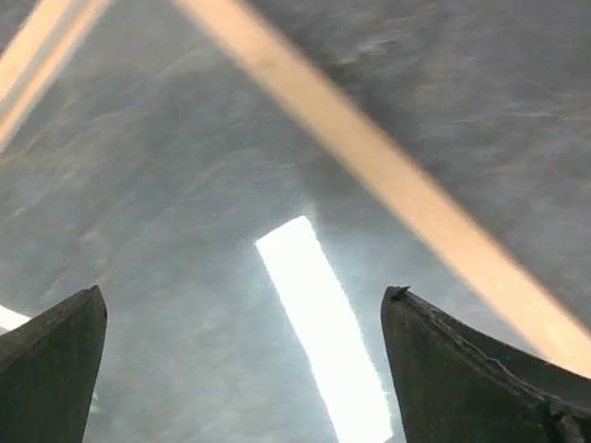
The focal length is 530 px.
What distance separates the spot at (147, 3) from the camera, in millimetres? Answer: 272 mm
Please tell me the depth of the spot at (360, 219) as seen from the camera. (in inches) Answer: 10.2 in
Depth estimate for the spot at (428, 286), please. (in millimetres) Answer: 256 mm
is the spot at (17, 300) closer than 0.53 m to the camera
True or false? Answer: true
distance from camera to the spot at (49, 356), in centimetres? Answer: 10.2 cm
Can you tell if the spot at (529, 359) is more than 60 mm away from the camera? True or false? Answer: true
